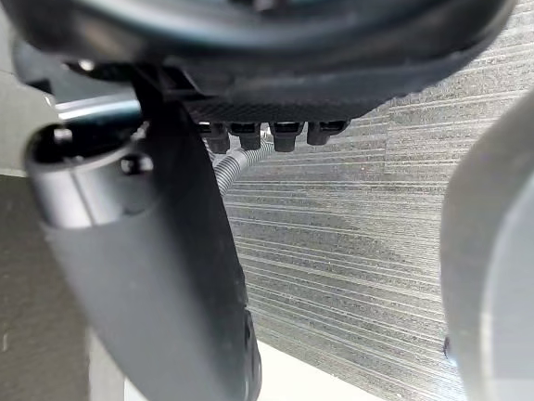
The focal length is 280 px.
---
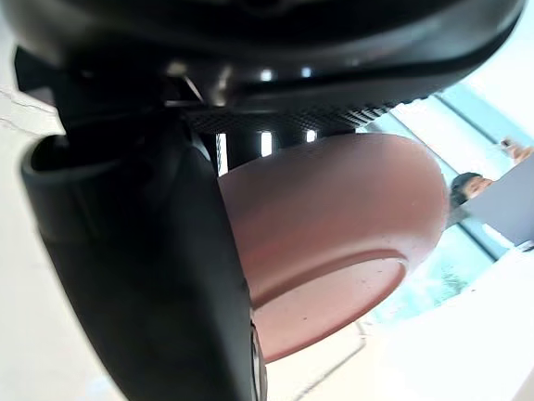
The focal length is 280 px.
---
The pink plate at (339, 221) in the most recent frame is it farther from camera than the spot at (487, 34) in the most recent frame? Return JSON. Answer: {"value": true}
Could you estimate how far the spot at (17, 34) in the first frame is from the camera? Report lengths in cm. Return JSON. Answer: {"value_cm": 4.8}
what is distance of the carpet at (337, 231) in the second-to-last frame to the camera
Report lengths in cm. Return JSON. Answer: {"value_cm": 70.6}
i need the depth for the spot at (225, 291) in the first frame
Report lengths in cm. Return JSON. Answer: {"value_cm": 6.9}
